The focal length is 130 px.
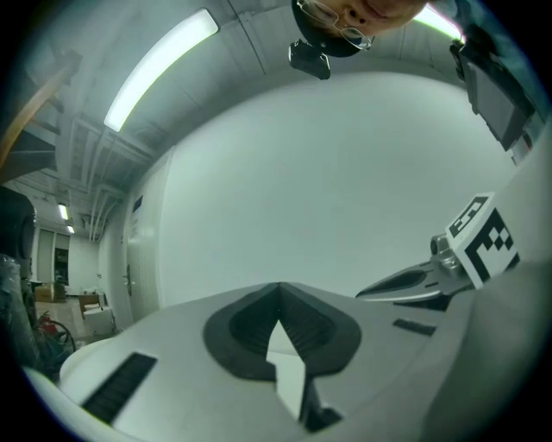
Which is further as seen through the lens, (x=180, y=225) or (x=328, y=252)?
(x=180, y=225)

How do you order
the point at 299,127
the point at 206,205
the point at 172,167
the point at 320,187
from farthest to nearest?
the point at 172,167 > the point at 206,205 > the point at 299,127 > the point at 320,187

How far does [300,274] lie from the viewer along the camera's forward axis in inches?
13.07

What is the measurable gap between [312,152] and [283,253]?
329 millimetres

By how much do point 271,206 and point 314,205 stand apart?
129mm

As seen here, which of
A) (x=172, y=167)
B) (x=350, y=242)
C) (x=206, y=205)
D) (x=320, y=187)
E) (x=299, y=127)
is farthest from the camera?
(x=172, y=167)

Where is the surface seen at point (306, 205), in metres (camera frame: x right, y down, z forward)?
(0.087, -0.040, 0.362)

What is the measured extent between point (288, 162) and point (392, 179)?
322mm

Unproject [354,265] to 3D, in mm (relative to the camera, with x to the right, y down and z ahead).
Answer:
(202, 116, 293)

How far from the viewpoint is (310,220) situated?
0.351 metres

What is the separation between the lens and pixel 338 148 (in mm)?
360

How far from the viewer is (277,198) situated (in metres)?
0.394

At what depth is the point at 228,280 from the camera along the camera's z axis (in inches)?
15.56

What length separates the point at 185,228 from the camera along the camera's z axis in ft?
1.649

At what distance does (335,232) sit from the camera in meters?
0.324

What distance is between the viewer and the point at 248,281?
37.3 cm

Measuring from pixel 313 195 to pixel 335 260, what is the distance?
0.187 m

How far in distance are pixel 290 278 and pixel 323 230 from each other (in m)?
0.161

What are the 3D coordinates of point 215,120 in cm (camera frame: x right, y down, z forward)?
(-34.9, -57.4, 60.1)

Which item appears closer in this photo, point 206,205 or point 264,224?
point 264,224

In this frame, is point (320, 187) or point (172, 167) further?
point (172, 167)

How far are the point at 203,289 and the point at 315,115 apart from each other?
78.9 centimetres

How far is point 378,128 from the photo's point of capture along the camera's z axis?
32.6 cm
